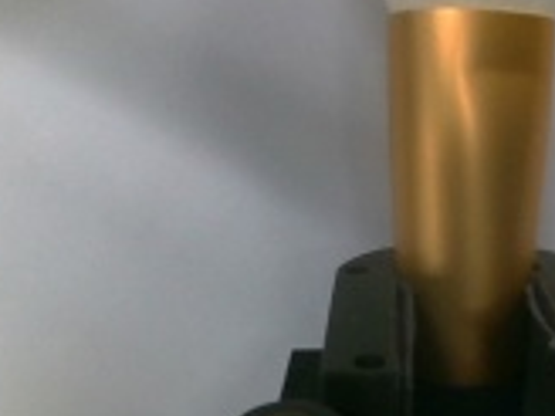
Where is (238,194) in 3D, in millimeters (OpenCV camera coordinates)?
(-5, -2, 115)

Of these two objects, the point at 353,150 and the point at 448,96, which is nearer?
the point at 448,96

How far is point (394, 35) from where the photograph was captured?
0.250 feet

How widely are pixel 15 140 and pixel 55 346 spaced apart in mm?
33

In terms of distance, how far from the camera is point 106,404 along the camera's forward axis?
0.122 metres

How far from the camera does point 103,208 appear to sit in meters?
0.120

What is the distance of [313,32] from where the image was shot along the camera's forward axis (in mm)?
111

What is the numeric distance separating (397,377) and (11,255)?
0.078 metres

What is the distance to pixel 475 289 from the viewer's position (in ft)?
0.248

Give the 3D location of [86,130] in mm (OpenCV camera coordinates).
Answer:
(-28, -12, 119)

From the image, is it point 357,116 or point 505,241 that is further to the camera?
point 357,116

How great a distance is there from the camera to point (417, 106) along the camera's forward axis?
0.244 ft

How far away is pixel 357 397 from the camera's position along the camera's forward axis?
0.066 metres

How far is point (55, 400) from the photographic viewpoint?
4.87 inches

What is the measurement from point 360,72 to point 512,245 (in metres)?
0.044

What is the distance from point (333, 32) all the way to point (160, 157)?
0.106ft

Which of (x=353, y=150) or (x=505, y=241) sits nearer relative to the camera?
(x=505, y=241)

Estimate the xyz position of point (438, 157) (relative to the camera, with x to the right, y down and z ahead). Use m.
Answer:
(0.016, -0.005, 0.074)

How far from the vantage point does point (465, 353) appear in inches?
3.05

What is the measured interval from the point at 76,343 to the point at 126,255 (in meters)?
0.017

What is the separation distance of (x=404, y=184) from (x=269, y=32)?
44mm
